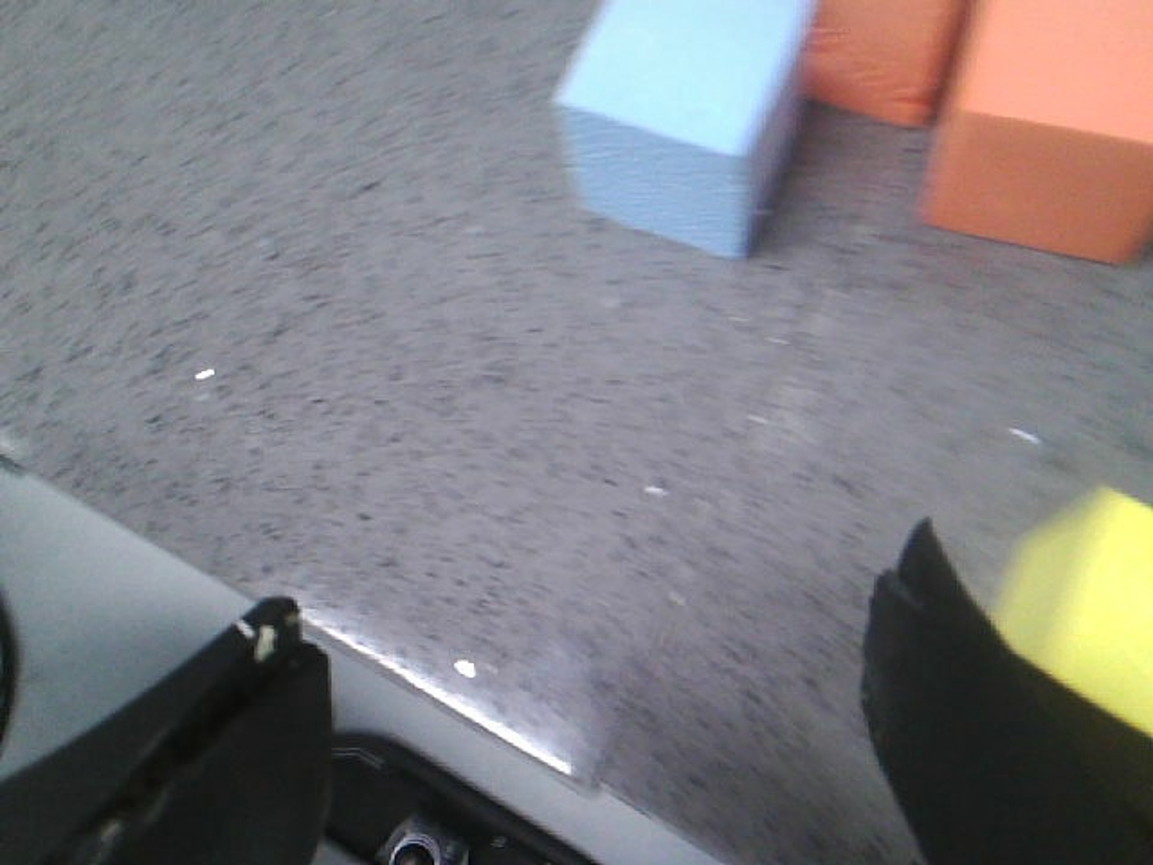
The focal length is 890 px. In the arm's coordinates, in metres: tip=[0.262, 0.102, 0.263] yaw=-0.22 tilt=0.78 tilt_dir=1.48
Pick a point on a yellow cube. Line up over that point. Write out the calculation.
Yellow cube: at (1074, 608)
Spot straight below the gripper: (659, 733)
Gap right in the image ≈ 0.095 m
Gap up in the image ≈ 0.020 m
Image right, in the arm's axes = (cos(yaw), sin(yaw)) = (cos(-0.22), sin(-0.22)) = (0.976, -0.218)
Image up, in the arm's axes = (-sin(yaw), cos(yaw)) = (0.218, 0.976)
Move = gap right × image right + gap up × image up = 0.095 × (0.976, -0.218) + 0.020 × (0.218, 0.976) = (0.097, -0.001) m
New position = tip + move = (0.262, 0.102) + (0.097, -0.001) = (0.359, 0.101) m
Distance to move = √(0.097² + (-0.001)²) = 0.097 m
Already lined up (within 0.02 m)? 0.097 ≥ 0.02, so no
